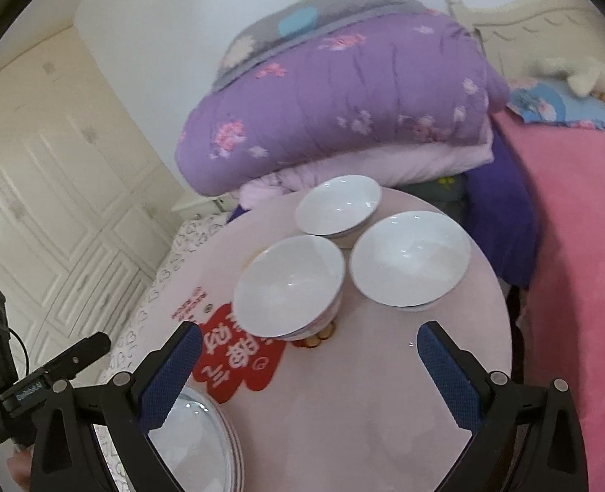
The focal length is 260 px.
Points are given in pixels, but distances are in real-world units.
[request] Point (100,177) is how far from point (362,138)?
[reply] 1816 mm
[request] What's the distance from my viewpoint to point (524,295)?
[reply] 486 mm
[request] What's nearer the camera in this picture, point (258,109) or point (383,93)?
[reply] point (383,93)
[request] Point (358,112) or point (145,205): which one is nearer the camera?
[reply] point (358,112)
[request] What's the range from the camera to point (100,177)?
[reply] 1387 mm
[request] Tell me the distance between point (524,295) and point (258,109).
[reply] 849 mm
[request] Depth estimate for point (362,138), please.
[reply] 550 mm
